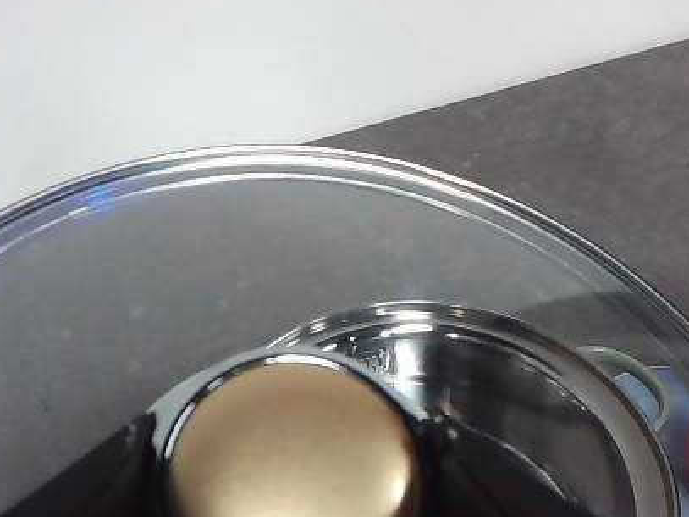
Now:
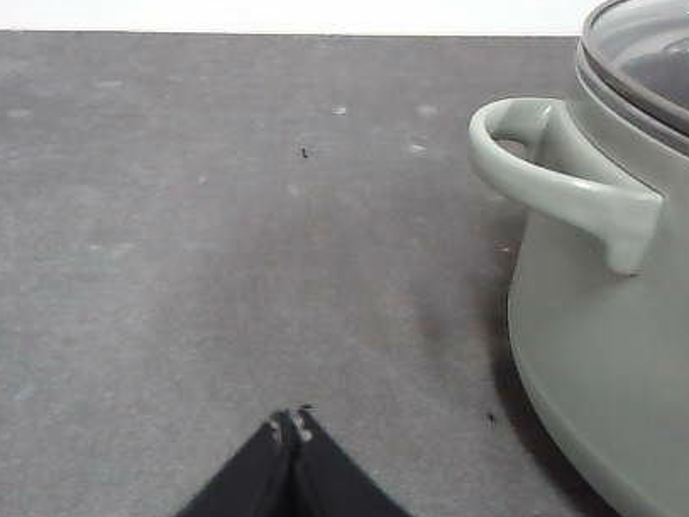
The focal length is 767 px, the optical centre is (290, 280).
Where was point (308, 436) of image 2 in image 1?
on the gripper
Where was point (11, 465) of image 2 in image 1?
out of view
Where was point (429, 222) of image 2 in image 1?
hidden
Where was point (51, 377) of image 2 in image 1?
out of view
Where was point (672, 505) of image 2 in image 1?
out of view
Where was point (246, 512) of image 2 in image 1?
on the gripper
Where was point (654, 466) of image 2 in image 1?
out of view
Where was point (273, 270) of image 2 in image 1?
out of view
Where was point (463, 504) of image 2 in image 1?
out of view
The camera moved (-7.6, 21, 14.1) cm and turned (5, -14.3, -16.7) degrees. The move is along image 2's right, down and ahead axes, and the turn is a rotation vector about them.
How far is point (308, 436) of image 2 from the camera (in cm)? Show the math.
Match in image 1: it moves with the camera, so can't triangulate
Depth ≈ 11.8 cm
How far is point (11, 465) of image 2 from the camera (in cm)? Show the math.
Match in image 1: out of view, so can't triangulate
Depth ≈ 27.9 cm
